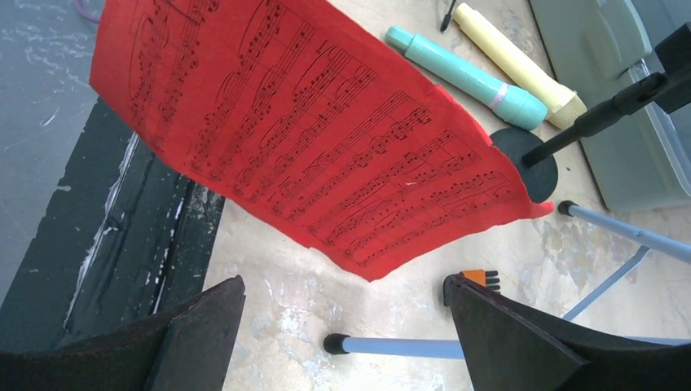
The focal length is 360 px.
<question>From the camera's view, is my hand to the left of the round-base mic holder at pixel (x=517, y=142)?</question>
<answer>Yes.</answer>
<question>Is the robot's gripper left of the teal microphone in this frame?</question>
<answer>Yes.</answer>
